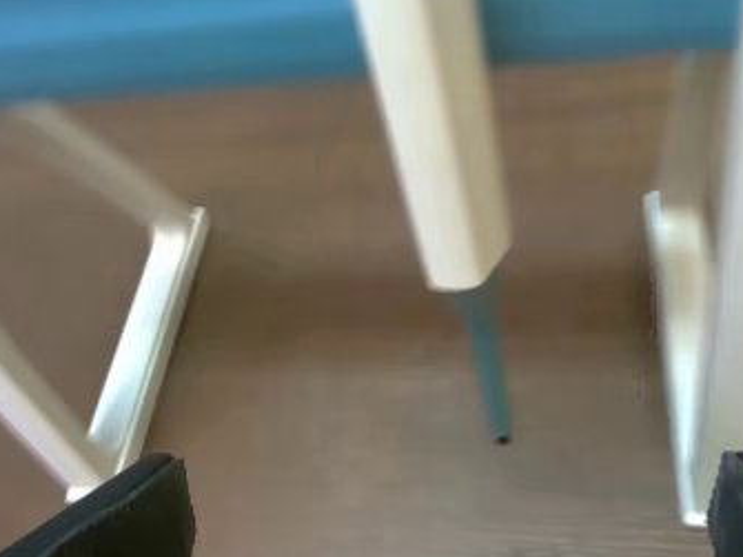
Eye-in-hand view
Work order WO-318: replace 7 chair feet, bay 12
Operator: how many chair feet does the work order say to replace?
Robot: 7 chair feet
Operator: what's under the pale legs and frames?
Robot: a brown wood-look surface
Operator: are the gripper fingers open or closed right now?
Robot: They're open, spread wide apart.
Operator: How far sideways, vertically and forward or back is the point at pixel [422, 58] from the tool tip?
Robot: left by 0.3 in, up by 1.4 in, forward by 3.2 in
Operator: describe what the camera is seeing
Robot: A blurry view of pale, light-coloured legs and angled frames by a brown surface, with a blue band along the top, a thin teal piece in the middle and dark gripper tips at the bottom corners.
